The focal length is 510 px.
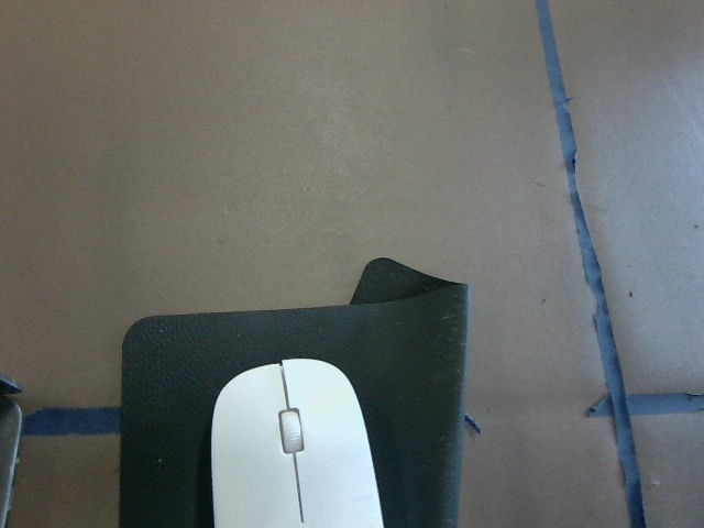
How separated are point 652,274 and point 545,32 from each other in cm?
17.0

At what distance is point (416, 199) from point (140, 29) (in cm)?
16.5

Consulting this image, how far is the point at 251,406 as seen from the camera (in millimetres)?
189

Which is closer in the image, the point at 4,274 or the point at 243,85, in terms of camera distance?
the point at 4,274

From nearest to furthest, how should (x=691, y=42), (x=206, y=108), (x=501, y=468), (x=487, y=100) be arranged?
(x=501, y=468)
(x=206, y=108)
(x=487, y=100)
(x=691, y=42)

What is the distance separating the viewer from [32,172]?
0.726 feet

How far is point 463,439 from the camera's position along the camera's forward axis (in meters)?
0.222

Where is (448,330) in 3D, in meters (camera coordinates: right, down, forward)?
(0.042, 0.028, 0.225)

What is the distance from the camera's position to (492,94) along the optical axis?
303 mm

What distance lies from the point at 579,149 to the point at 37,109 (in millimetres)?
288

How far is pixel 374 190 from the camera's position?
261mm

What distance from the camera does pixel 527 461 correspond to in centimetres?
23.2

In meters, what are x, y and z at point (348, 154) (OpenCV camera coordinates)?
(-0.002, -0.058, 0.264)

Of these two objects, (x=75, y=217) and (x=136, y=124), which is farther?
(x=136, y=124)

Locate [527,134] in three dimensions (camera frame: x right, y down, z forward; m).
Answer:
(0.102, -0.077, 0.299)

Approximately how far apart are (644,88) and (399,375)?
0.879ft

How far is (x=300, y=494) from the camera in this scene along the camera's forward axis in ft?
0.588

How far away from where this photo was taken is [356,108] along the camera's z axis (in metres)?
0.275

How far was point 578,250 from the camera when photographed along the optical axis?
0.280 m

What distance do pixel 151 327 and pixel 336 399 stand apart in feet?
0.269

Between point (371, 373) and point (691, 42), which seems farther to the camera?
point (691, 42)

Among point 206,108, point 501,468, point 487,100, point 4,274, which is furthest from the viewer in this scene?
point 487,100

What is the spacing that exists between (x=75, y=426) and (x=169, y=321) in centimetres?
5.1
